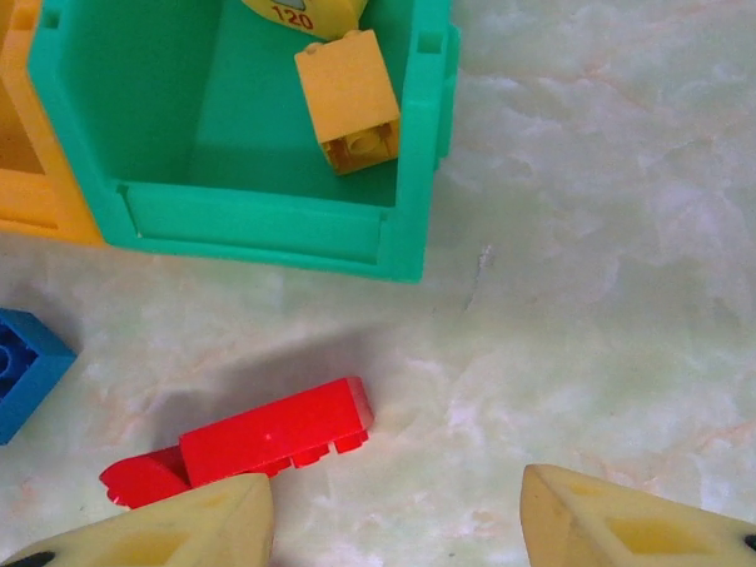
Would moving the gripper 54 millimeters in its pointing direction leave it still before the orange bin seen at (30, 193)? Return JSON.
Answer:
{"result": true}
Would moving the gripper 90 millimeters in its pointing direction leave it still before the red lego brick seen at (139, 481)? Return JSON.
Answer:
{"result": false}
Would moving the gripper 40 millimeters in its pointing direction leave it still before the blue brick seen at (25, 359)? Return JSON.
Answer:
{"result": true}
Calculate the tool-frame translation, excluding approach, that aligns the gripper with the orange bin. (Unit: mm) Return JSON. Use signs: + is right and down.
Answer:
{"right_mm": -132, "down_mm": -34}
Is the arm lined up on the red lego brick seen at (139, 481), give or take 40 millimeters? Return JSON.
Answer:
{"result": false}
